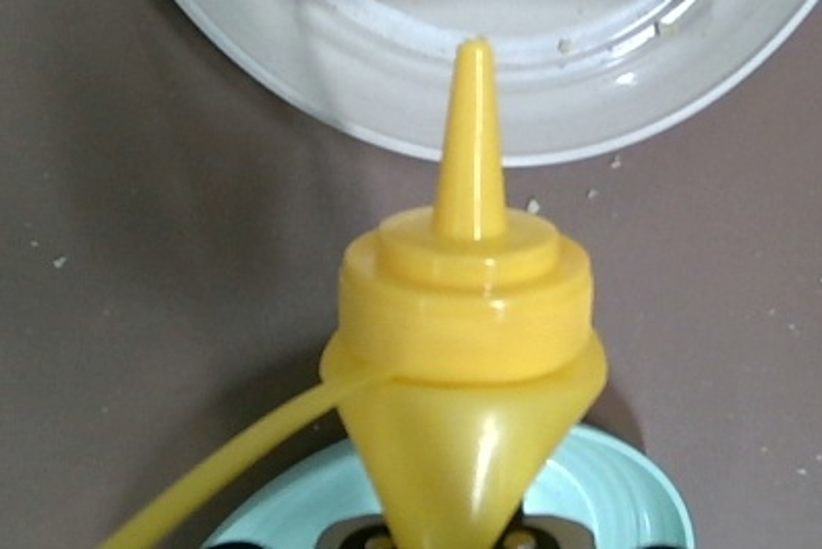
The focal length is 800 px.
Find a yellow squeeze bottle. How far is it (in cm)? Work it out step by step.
Position in the image: (464, 295)
Edge pixels: (338, 406), (592, 321)
Size in the image = √((592 − 338)² + (406 − 321)²) = 268 px
True size ≈ 3.8 cm
Distance from the camera = focal length × true size ÷ size in the image = 800 × 3.8 ÷ 268 = 11.3 cm
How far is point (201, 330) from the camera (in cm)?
23.5
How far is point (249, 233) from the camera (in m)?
0.228
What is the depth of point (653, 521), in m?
0.309
